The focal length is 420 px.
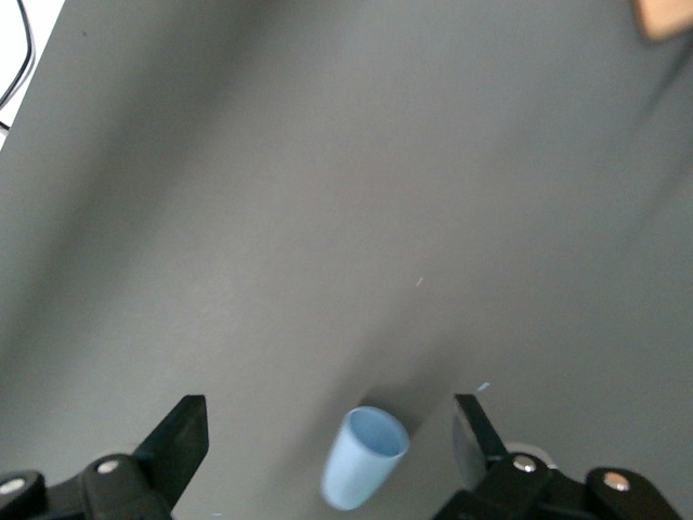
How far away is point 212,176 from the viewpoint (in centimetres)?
48.6

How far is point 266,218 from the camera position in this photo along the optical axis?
491mm

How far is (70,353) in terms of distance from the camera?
0.547 metres

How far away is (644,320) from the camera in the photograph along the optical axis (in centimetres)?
48.1

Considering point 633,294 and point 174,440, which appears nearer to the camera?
point 174,440

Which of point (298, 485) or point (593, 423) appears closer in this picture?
point (593, 423)

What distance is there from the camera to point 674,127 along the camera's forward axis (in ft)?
1.437

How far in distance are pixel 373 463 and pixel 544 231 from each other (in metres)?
0.327

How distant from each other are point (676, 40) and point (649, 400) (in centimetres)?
39.9

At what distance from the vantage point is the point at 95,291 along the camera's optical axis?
527 millimetres

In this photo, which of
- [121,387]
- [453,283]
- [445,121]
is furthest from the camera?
[121,387]

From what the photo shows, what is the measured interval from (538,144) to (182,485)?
1.498 feet

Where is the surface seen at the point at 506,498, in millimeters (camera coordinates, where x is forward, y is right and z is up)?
(91, 34, -52)

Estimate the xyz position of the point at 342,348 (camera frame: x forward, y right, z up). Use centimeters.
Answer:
(51.6, -0.8, -10.7)

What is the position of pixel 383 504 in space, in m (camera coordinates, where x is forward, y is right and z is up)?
(0.555, 0.046, -0.324)

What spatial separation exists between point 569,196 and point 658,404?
10.97 inches

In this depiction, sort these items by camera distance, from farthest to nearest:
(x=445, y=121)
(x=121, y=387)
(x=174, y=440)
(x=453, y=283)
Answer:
(x=121, y=387) → (x=453, y=283) → (x=445, y=121) → (x=174, y=440)

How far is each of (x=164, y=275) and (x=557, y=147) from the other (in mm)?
480

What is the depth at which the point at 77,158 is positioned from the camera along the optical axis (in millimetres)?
494

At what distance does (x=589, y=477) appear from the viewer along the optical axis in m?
0.100

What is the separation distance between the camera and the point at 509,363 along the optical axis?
50.4 centimetres

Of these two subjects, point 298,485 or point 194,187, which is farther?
point 298,485

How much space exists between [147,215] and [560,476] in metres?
0.506
